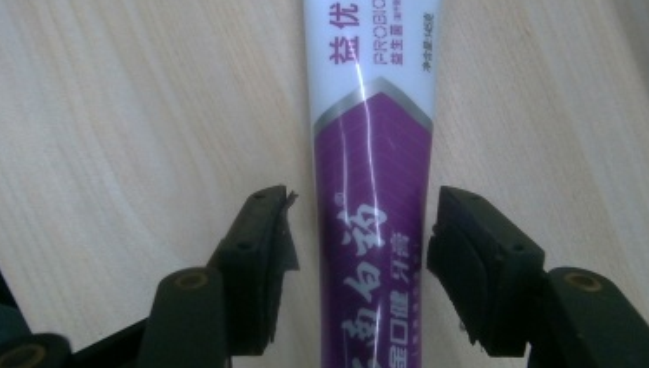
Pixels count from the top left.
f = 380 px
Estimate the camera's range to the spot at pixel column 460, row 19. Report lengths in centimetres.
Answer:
12.3 centimetres
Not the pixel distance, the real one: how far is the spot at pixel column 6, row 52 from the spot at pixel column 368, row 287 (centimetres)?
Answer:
13.9 centimetres
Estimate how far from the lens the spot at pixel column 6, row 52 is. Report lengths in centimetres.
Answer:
12.5 centimetres
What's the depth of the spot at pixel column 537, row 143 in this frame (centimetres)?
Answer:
12.5 centimetres
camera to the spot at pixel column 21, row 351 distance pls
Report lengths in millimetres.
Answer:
54 millimetres
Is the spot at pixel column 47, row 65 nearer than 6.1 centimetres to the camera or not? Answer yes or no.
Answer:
no
